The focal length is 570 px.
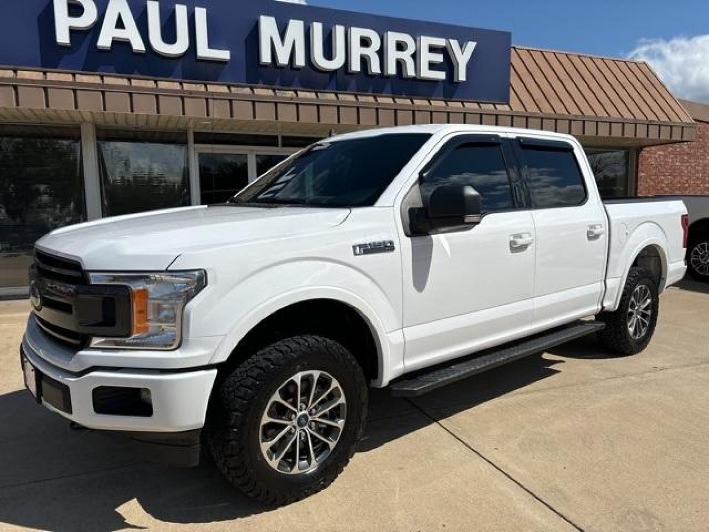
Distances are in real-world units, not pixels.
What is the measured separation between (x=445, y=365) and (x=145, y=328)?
1.97 meters

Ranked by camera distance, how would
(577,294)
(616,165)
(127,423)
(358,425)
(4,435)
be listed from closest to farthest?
(127,423) → (358,425) → (4,435) → (577,294) → (616,165)

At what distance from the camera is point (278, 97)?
8.23 meters

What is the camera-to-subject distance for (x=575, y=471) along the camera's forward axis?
320cm

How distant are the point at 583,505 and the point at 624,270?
274 cm

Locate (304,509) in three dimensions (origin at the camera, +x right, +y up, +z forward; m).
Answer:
(-0.25, -1.23, 2.86)

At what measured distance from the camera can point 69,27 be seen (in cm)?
748

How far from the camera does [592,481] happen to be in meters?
3.09

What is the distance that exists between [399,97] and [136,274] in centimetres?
774

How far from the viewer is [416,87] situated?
9.62 meters

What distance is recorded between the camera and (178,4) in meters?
7.95

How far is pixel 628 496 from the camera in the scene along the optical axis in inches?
116

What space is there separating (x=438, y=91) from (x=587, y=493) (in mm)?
8074

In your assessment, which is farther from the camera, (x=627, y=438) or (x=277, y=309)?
(x=627, y=438)

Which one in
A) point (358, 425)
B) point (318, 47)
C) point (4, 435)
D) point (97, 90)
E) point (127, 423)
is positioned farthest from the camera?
point (318, 47)

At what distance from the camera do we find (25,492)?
3.06 meters

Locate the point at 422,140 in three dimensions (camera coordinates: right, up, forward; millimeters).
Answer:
(434, 806, 3633)

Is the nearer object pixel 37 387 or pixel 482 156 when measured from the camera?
pixel 37 387

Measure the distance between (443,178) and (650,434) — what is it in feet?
7.00

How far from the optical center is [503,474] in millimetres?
3188

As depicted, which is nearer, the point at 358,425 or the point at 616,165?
the point at 358,425

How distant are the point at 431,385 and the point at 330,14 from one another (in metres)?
7.29

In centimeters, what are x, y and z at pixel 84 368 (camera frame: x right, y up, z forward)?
(-118, -45, 249)
